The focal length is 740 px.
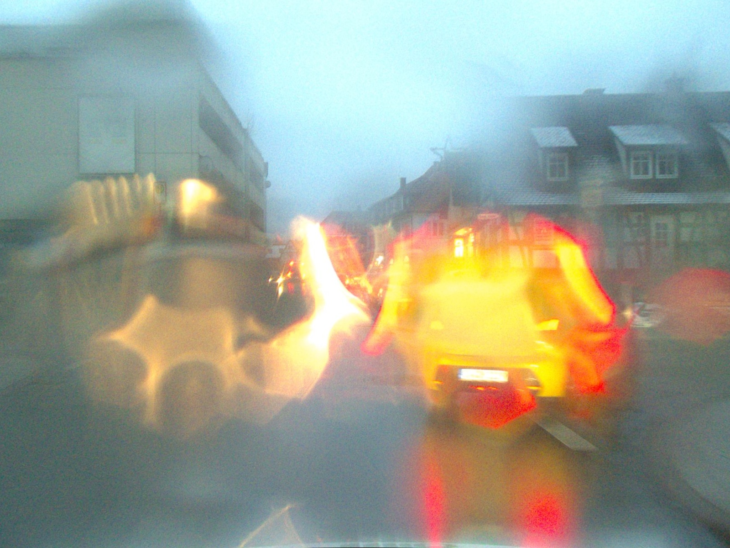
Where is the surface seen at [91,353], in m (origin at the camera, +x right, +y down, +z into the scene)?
(-9.38, 2.59, 25.16)

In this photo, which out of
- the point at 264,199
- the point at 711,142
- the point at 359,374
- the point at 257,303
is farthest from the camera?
the point at 264,199

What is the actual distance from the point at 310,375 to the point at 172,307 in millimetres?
20967

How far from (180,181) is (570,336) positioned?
3071cm

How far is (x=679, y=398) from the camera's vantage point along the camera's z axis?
28.6 feet

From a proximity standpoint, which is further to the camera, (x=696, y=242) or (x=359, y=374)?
(x=696, y=242)

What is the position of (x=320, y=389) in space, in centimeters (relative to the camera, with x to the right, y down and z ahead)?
(-57, 140, 940)

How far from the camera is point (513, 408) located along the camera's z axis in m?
7.47

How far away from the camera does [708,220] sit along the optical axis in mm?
28502

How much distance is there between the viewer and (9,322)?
25.9 meters

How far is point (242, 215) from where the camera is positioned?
169 ft

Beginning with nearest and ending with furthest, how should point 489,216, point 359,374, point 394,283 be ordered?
point 359,374, point 489,216, point 394,283

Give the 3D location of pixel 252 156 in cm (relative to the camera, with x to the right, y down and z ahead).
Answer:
(-841, -831, 5471)

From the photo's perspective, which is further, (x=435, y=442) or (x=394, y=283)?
(x=394, y=283)

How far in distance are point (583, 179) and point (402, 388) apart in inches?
513

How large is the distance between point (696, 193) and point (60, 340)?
78.8 feet

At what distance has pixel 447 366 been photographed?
7.73 metres

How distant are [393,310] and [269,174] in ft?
129

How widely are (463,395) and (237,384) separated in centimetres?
369

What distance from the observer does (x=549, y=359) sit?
24.2 ft

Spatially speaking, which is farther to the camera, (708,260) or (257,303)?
(257,303)

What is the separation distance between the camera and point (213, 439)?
22.8 ft

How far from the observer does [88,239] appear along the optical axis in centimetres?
3567
